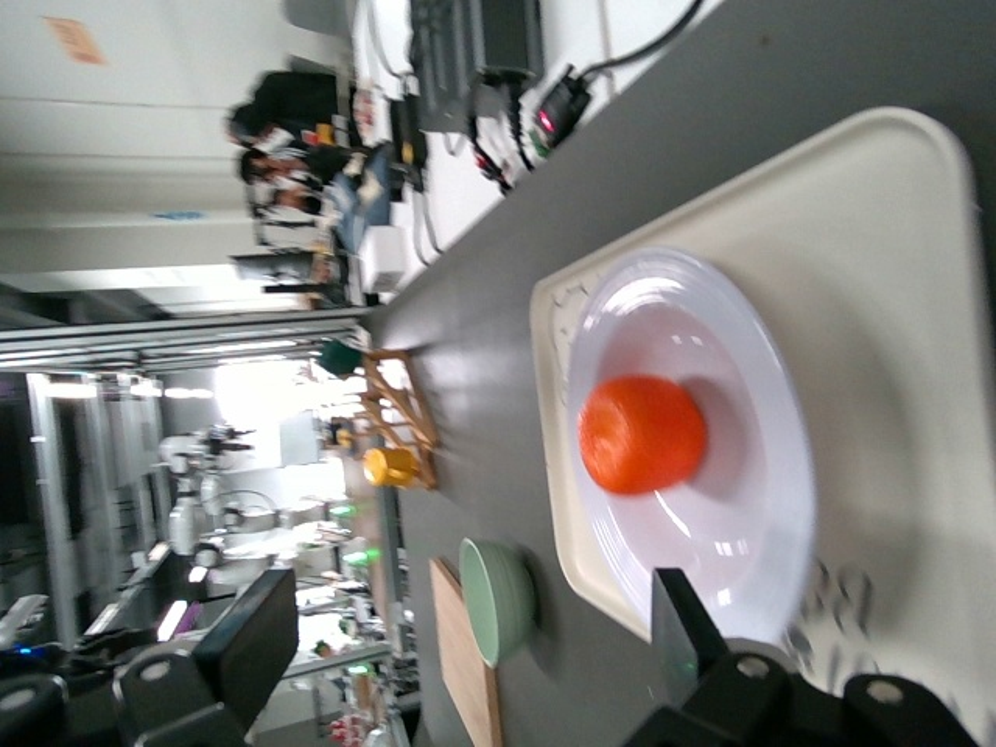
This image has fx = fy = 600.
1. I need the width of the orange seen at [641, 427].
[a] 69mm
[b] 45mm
a
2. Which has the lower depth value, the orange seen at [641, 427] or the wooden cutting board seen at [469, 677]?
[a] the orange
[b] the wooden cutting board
a
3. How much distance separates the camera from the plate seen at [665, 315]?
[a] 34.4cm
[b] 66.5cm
a
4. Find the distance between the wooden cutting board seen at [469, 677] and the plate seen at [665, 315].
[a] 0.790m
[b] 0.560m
a
